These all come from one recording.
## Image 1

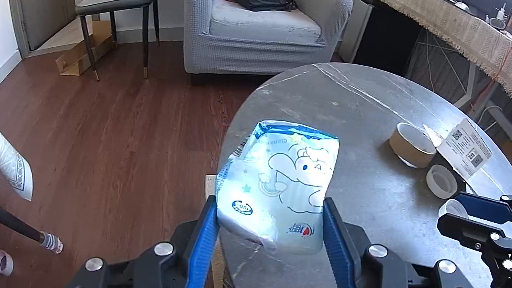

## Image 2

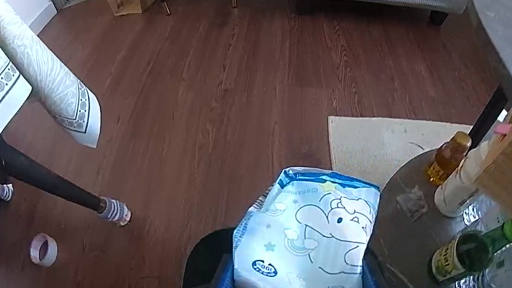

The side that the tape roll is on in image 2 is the left.
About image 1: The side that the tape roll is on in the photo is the right.
